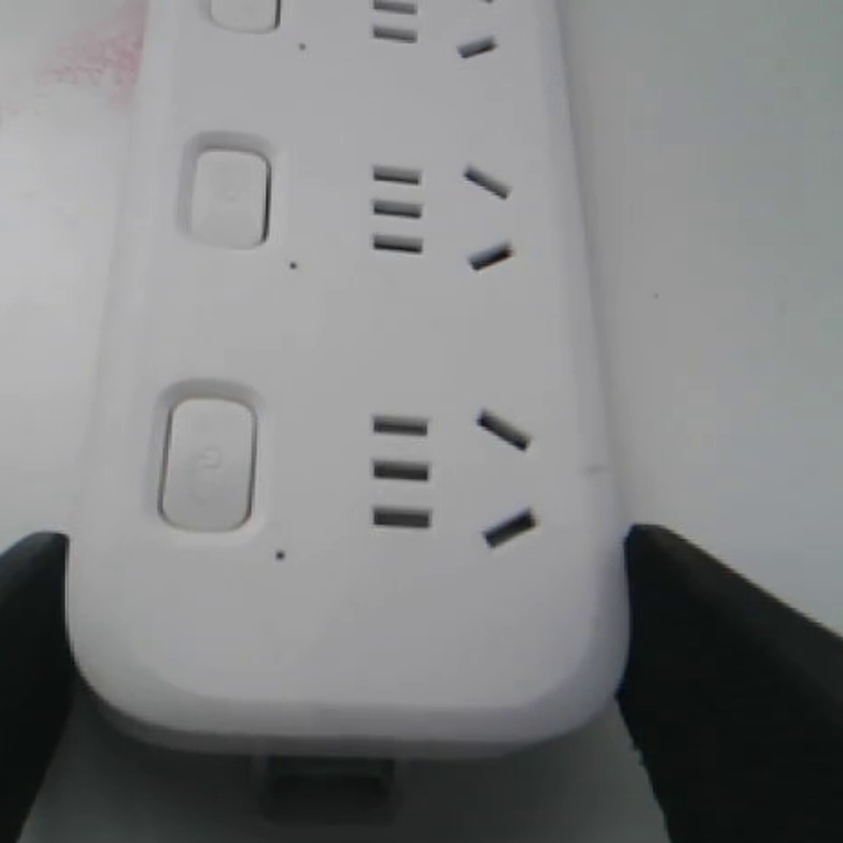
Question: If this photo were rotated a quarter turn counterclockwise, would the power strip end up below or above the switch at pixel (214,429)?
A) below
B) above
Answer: B) above

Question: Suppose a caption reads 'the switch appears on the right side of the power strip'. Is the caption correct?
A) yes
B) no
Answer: B) no

